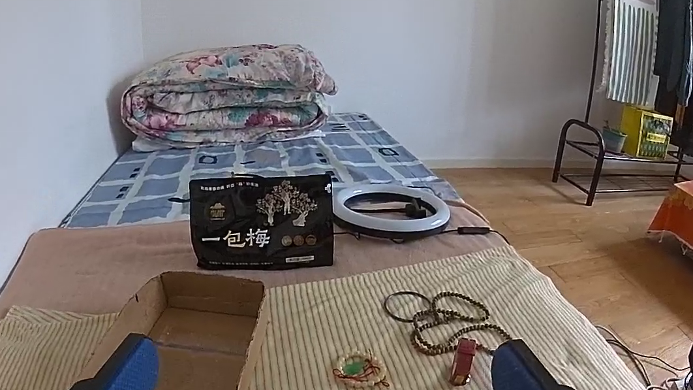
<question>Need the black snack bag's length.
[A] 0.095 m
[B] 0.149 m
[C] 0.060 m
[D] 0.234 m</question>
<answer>[D] 0.234 m</answer>
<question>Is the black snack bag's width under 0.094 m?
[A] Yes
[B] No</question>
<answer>[B] No</answer>
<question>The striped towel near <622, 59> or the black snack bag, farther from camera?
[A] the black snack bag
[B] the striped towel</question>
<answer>[B] the striped towel</answer>
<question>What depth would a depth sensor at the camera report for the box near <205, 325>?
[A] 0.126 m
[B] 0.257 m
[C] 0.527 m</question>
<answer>[C] 0.527 m</answer>
